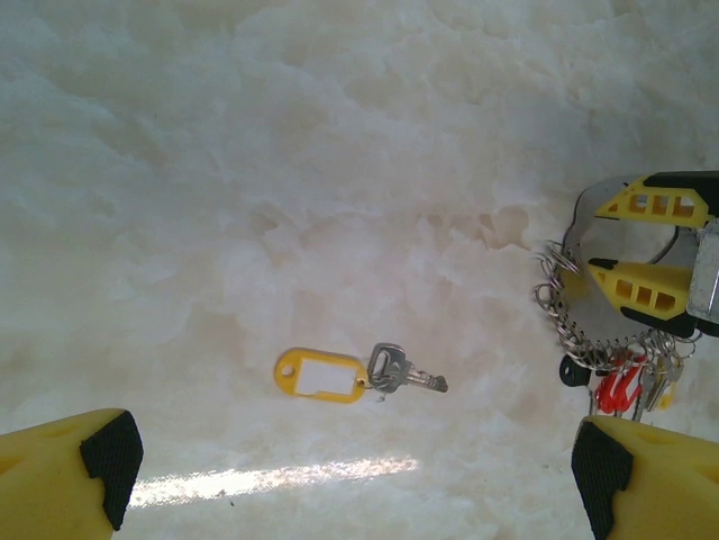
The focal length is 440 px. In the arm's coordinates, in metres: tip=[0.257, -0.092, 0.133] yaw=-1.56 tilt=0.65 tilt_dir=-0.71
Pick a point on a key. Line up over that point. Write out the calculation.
Key: pixel (394, 366)
Spot straight below the gripper: (235, 351)
Error right in the image ≈ 0.084 m
Error up in the image ≈ -0.012 m
Image right, in the arm's axes = (cos(yaw), sin(yaw)) = (cos(-1.56), sin(-1.56)) = (0.011, -1.000)
Image up, in the arm's axes = (-sin(yaw), cos(yaw)) = (1.000, 0.011)
Move = error right × image right + error up × image up = 0.084 × (0.011, -1.000) + (-0.012) × (1.000, 0.011) = (-0.011, -0.084) m
Target = tip + move = (0.257, -0.092) + (-0.011, -0.084) = (0.246, -0.176) m
Distance to move = √((-0.011)² + (-0.084)²) = 0.085 m
Lined up already (within 0.02 m)? 0.085 ≥ 0.02, so no
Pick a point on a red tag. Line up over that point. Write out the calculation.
Red tag: pixel (612, 388)
Spot straight below the gripper: (235, 351)
Error right in the image ≈ 0.260 m
Error up in the image ≈ -0.041 m
Image right, in the arm's axes = (cos(yaw), sin(yaw)) = (cos(-1.56), sin(-1.56)) = (0.011, -1.000)
Image up, in the arm's axes = (-sin(yaw), cos(yaw)) = (1.000, 0.011)
Move = error right × image right + error up × image up = 0.260 × (0.011, -1.000) + (-0.041) × (1.000, 0.011) = (-0.038, -0.260) m
Target = tip + move = (0.257, -0.092) + (-0.038, -0.260) = (0.219, -0.352) m
Distance to move = √((-0.038)² + (-0.260)²) = 0.263 m
Lined up already (within 0.02 m)? 0.263 ≥ 0.02, so no
